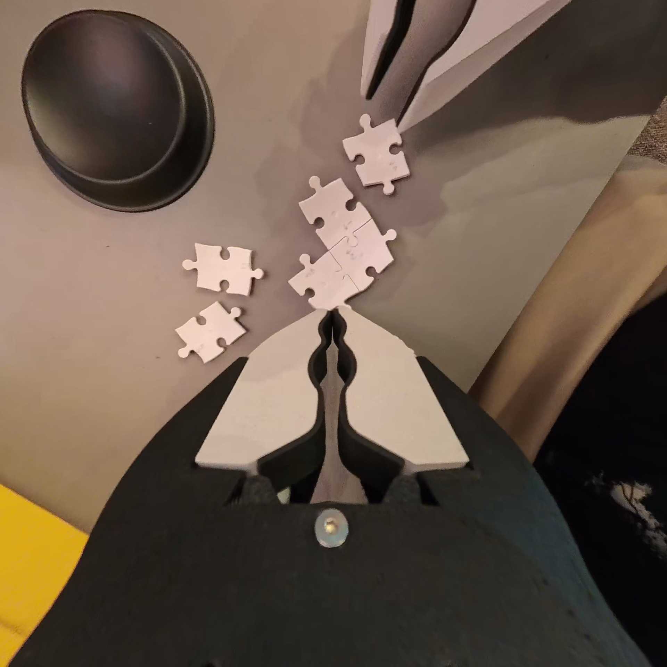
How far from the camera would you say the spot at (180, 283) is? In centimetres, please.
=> Maybe 15.4 centimetres.
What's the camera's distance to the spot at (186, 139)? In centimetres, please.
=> It's 13.7 centimetres away.
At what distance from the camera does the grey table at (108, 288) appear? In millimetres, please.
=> Looks like 154 millimetres.
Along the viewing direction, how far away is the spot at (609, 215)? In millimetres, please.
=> Depth: 166 millimetres.
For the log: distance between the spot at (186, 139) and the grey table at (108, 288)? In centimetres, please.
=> About 8.9 centimetres, straight-line.
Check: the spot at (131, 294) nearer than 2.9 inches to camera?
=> No.
